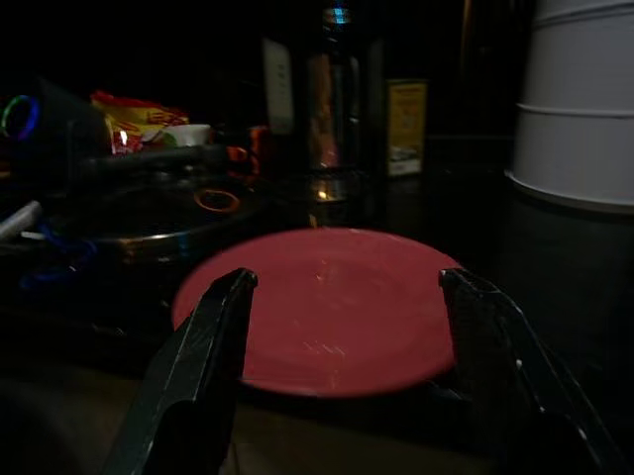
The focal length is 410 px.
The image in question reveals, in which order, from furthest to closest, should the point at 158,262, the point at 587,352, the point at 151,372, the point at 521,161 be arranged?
the point at 521,161 → the point at 158,262 → the point at 587,352 → the point at 151,372

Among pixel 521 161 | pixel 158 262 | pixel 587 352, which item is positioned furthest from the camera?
pixel 521 161

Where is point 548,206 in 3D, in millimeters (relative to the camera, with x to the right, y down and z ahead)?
(280, -35, 490)

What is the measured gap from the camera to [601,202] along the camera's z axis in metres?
0.46

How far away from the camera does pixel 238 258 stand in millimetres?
347

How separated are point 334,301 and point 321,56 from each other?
29.5 cm

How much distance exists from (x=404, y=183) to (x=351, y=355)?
40.6 cm

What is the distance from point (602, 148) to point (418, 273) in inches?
11.53

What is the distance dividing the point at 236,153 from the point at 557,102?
0.45 meters

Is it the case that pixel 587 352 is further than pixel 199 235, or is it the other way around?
pixel 199 235

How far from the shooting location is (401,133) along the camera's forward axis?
61.3 cm

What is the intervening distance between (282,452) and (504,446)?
0.28 meters

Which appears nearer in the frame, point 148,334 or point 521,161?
point 148,334

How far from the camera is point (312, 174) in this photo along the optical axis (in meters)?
0.52

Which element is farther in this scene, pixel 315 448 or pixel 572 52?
pixel 572 52

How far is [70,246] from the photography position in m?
0.41

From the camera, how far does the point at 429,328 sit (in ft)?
0.83

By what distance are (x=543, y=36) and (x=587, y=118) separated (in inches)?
4.48

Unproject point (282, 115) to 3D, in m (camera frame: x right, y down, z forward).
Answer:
(-0.048, -0.156, 0.523)

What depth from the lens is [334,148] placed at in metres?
0.52

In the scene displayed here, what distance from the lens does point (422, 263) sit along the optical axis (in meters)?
0.33

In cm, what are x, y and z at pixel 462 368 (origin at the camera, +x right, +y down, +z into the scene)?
(3.4, 3.2, 9.5)

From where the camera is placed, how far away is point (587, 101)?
43.9 centimetres
